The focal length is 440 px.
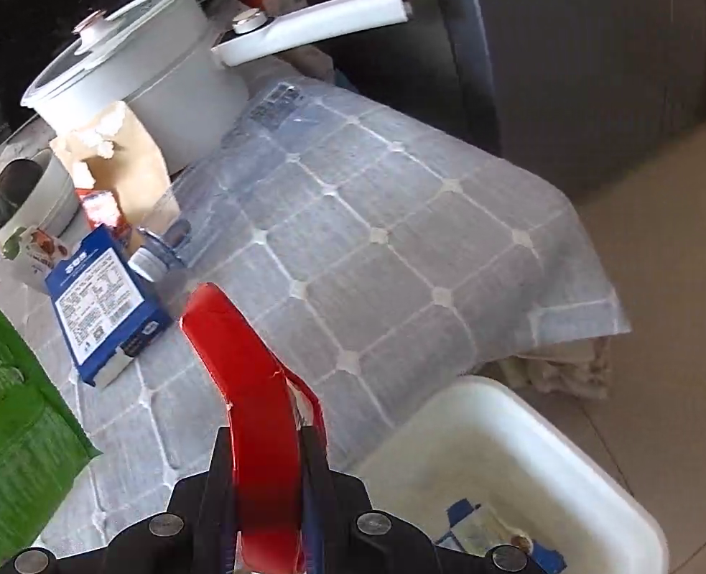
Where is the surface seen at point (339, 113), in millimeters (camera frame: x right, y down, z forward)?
(-9, -178, 430)

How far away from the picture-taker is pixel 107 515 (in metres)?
0.244

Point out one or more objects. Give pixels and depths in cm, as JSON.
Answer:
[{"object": "white bin", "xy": [538, 469], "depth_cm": 30.3}, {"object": "red-rimmed white cup lid", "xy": [259, 389], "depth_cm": 9.4}]

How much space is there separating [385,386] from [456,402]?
0.071 meters

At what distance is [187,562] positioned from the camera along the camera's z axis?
6.5cm

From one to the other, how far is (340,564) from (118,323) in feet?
1.024

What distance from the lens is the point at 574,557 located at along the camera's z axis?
0.995 feet

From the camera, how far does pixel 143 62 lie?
1.136ft

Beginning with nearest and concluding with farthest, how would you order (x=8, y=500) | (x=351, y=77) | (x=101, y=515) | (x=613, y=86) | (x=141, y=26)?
(x=8, y=500) → (x=101, y=515) → (x=141, y=26) → (x=613, y=86) → (x=351, y=77)

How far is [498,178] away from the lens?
318 millimetres

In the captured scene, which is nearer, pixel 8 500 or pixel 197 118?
pixel 8 500

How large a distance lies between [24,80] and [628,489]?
97.5cm

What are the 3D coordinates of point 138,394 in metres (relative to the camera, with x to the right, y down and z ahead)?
(-0.162, 0.081, 0.302)

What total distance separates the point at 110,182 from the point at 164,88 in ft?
0.390

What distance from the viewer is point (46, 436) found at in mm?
205

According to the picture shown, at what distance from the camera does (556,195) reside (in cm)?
29.7

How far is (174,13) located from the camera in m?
0.351

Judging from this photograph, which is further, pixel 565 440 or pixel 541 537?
pixel 541 537
